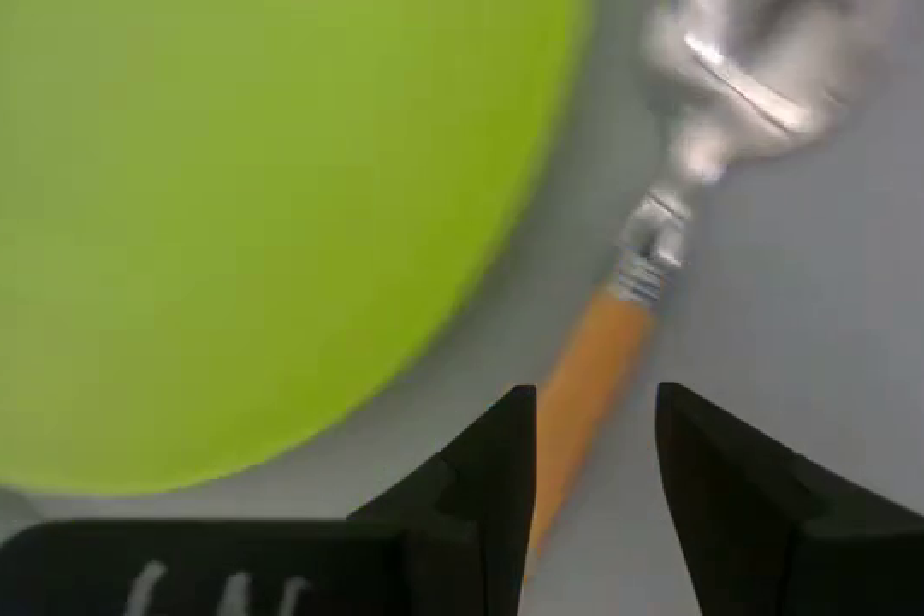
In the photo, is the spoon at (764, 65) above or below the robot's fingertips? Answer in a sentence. The spoon at (764, 65) appears above the robot's fingertips in the photo.
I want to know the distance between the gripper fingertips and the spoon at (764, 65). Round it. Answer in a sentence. Right now, the spoon at (764, 65) is 3 inches from the gripper tips.
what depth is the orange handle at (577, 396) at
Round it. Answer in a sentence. The scene depth at the orange handle at (577, 396) is 5 inches.
